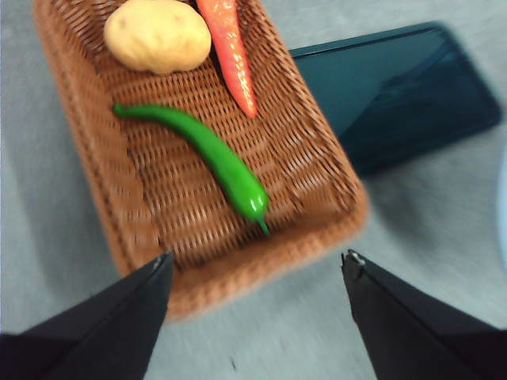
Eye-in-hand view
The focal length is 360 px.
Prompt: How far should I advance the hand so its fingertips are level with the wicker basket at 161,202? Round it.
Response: Approximately 17 centimetres

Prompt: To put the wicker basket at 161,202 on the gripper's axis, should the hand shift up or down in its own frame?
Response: Down

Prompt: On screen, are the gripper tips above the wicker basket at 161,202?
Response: No

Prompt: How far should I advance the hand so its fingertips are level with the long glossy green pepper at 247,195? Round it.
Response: Approximately 16 centimetres

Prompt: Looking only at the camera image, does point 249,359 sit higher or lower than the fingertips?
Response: Lower

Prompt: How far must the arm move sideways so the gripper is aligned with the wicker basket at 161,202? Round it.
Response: 8 centimetres to the left

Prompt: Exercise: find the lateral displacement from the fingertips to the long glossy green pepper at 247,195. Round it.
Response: 1 centimetre to the left

